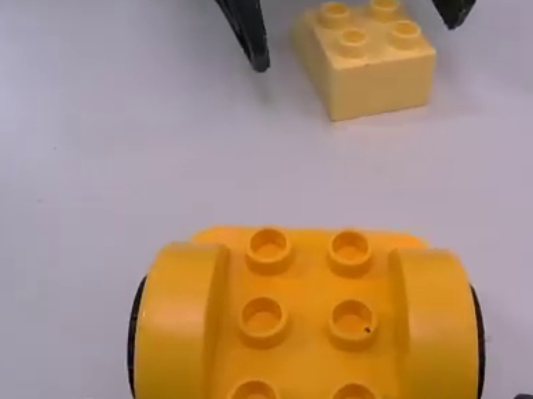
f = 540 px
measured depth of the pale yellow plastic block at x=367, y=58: 15.9 centimetres.
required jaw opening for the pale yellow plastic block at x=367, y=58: 4.1 centimetres.
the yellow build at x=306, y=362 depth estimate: 8.9 centimetres.
